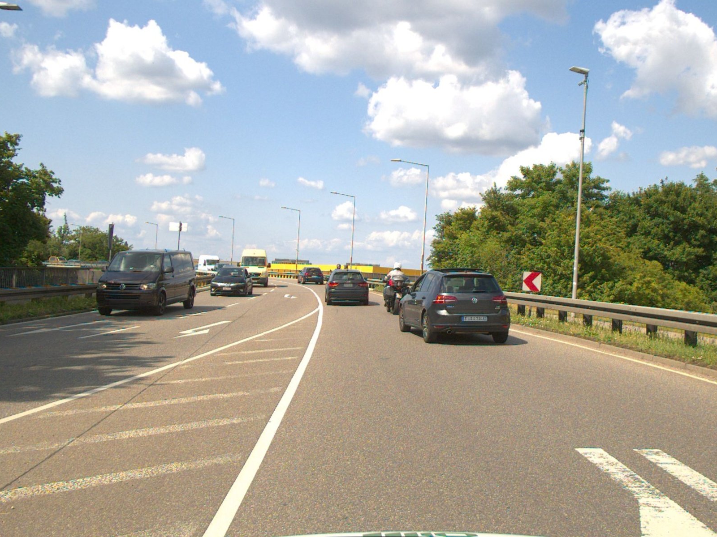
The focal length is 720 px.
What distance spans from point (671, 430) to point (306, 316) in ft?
53.6

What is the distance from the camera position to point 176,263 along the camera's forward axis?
78.6ft

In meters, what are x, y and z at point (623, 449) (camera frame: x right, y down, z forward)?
(2.25, 1.47, 6.09)

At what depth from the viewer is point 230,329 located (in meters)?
17.8

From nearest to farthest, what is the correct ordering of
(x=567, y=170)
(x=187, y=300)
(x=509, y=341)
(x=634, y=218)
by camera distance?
(x=509, y=341)
(x=187, y=300)
(x=634, y=218)
(x=567, y=170)

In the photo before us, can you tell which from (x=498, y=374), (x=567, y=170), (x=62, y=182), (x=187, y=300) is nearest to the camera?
(x=498, y=374)

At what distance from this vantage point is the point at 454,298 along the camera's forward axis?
13.9 meters

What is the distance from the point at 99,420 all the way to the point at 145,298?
15.2 metres

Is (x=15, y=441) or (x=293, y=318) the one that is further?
(x=293, y=318)

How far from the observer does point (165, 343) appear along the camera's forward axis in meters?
14.3

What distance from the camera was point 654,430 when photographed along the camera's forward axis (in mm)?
6939

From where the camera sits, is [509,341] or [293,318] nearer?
[509,341]

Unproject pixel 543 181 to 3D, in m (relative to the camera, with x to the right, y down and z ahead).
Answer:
(12.85, -5.78, 49.75)

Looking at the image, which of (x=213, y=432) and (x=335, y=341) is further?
(x=335, y=341)

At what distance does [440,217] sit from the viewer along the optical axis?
51438 millimetres

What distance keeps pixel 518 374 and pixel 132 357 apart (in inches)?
249

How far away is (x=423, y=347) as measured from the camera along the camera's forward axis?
1399 centimetres

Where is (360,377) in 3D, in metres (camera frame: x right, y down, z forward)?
(0.04, 1.44, 10.08)

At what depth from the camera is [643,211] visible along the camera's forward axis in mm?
44928

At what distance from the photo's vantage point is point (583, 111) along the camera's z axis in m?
25.1

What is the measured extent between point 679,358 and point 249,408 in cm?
743

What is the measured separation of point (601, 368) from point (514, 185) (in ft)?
135

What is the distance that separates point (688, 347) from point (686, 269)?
33495 millimetres
